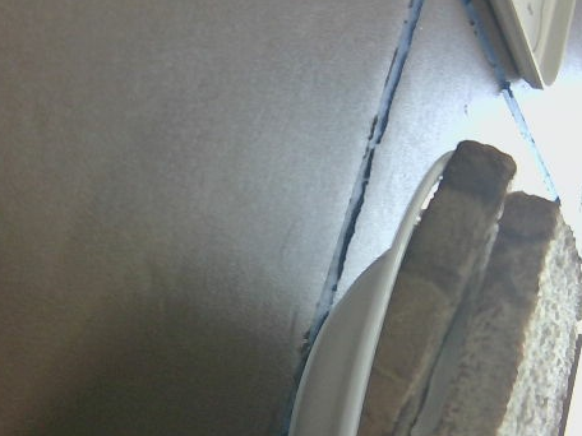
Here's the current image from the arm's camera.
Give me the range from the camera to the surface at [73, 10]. About 13cm.
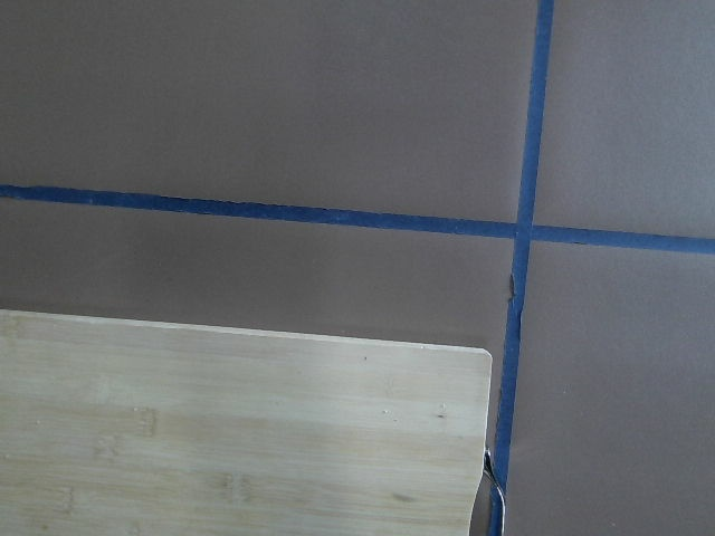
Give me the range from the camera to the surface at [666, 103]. About 34cm.
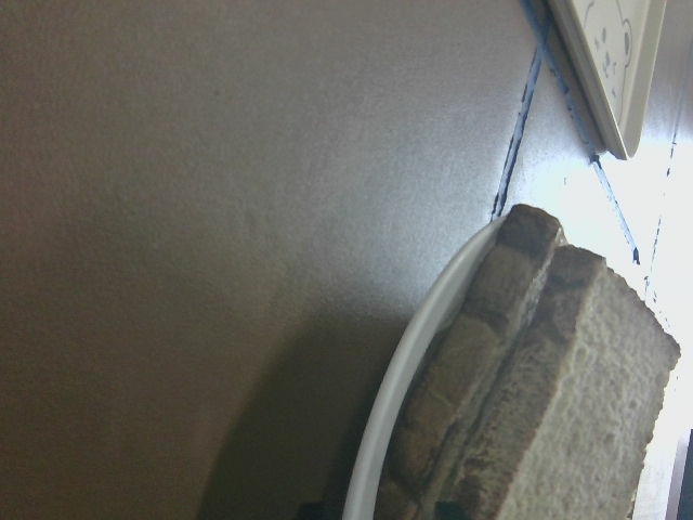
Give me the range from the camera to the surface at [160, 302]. About 11cm.
